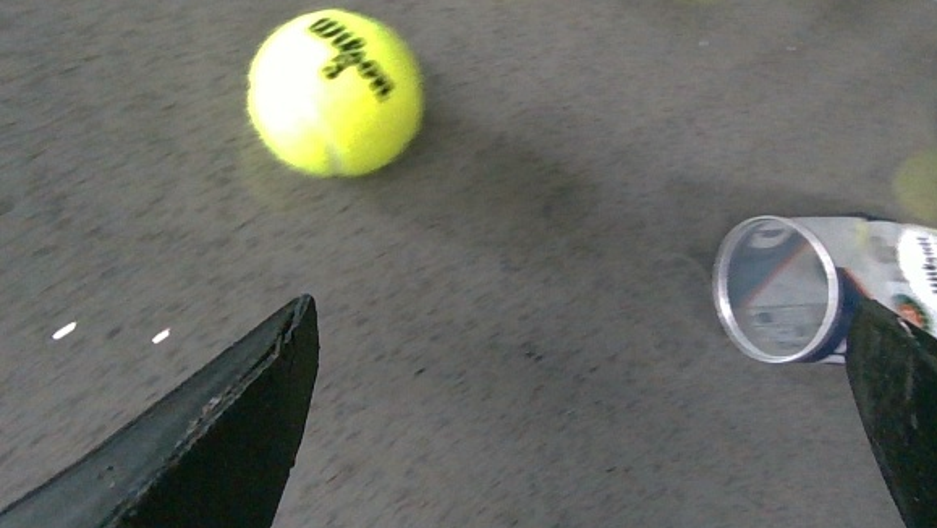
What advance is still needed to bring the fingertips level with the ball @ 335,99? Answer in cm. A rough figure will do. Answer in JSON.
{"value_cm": 15}
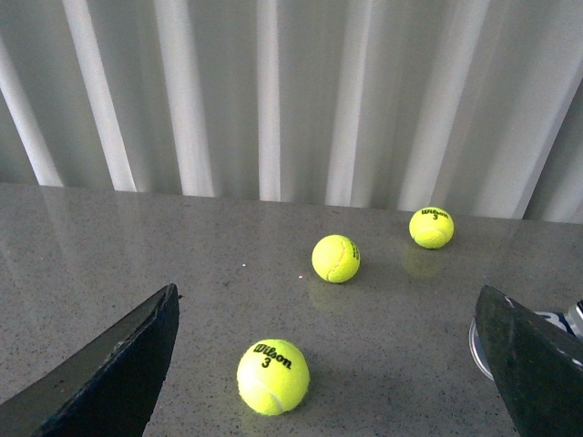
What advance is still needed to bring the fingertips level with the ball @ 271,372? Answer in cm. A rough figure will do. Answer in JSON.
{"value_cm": 14}
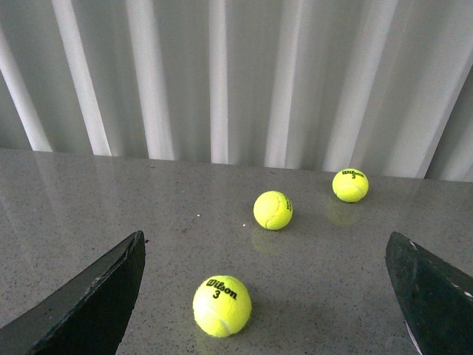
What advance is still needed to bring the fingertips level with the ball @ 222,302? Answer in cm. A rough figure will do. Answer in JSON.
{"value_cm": 14}
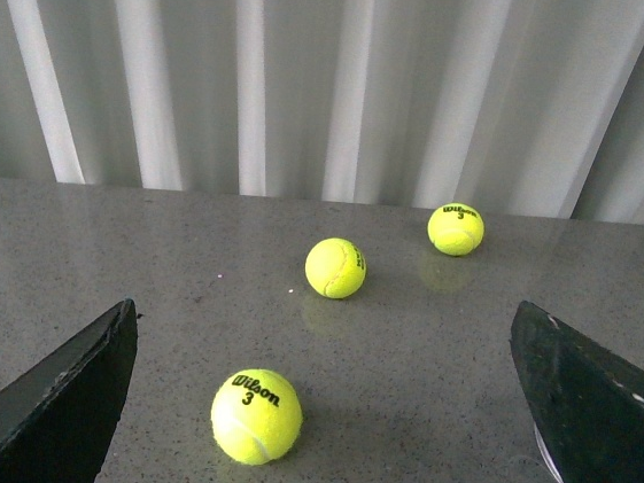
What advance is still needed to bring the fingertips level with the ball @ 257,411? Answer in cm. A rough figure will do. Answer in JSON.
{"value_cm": 14}
